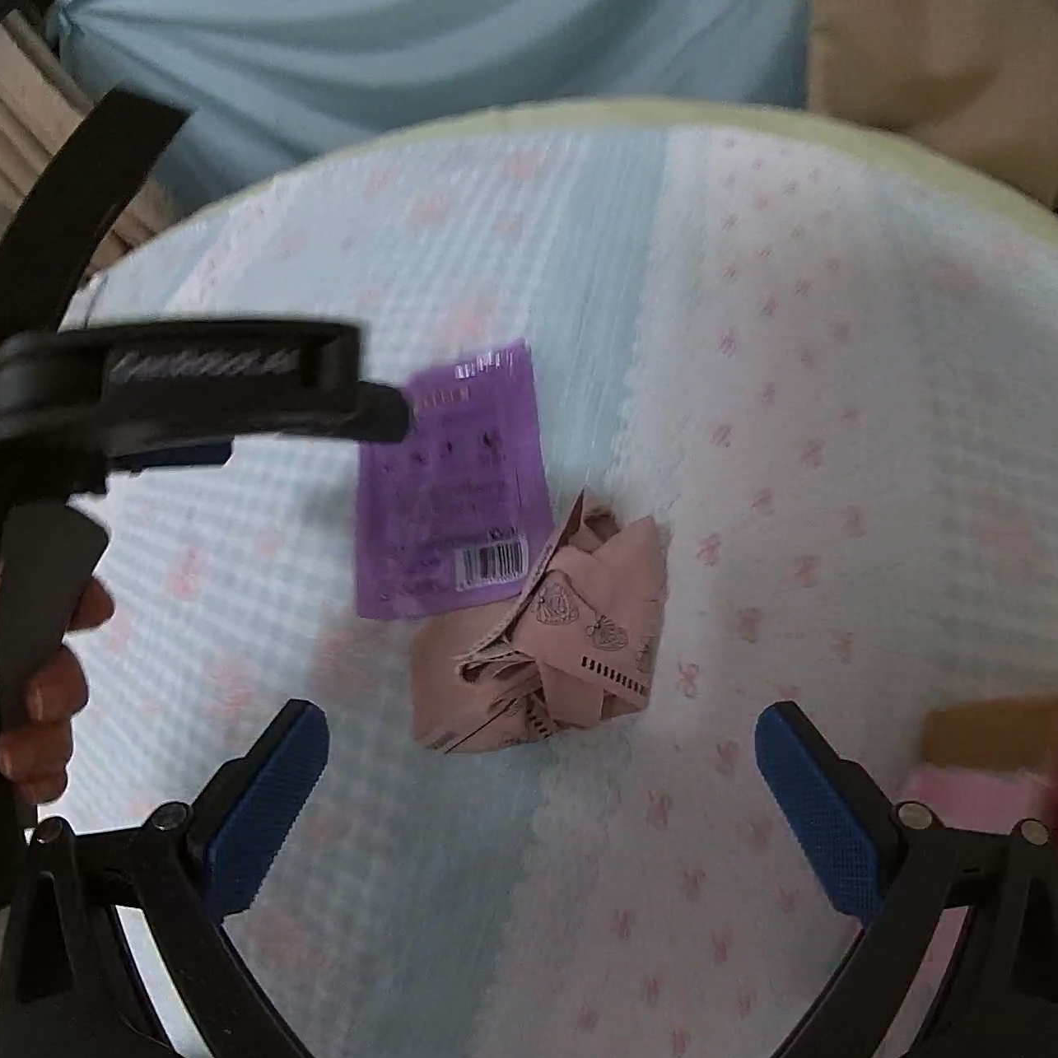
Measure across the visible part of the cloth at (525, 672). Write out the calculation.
Physical size ≈ 12.6 cm
Edge pixels: (433, 748), (665, 558)
Size in pixels = √((665 - 433)² + (748 - 558)²) = 300 px
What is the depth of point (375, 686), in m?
0.220
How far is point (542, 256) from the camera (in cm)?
27.9
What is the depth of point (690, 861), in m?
0.167
